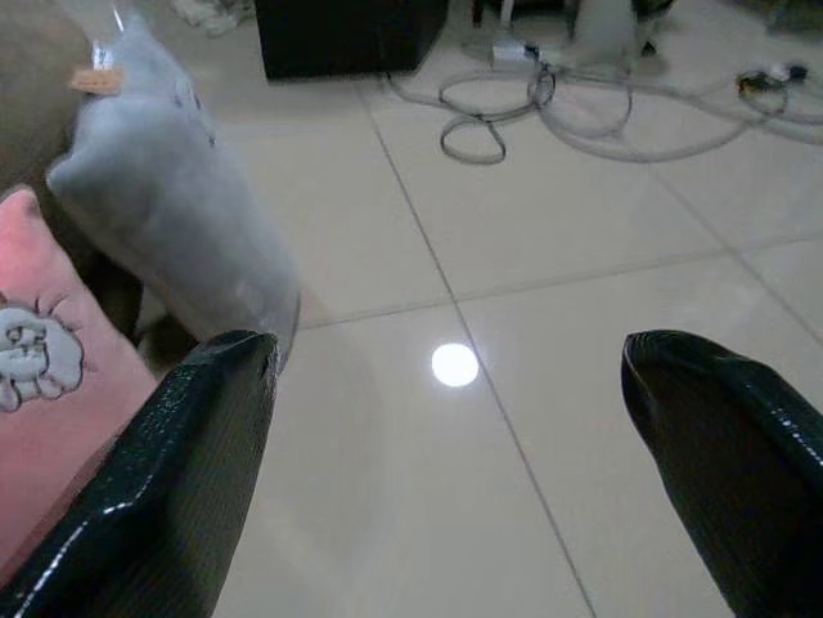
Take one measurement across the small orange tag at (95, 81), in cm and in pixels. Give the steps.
True size ~ 4.5 cm
Edge pixels: (71, 81), (121, 81)
Size in pixels = 121 - 71 = 50 px
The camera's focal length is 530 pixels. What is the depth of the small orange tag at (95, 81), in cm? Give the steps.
Distance = focal length * true size / size in pixels = 530 * 4.5 / 50 = 47.7 cm
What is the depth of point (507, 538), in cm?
58.9
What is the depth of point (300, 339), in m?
0.763
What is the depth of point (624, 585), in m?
0.564
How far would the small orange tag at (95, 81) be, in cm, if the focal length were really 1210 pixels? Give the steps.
Distance = focal length * true size / size in pixels = 1210 * 4.5 / 50 = 108.9 cm
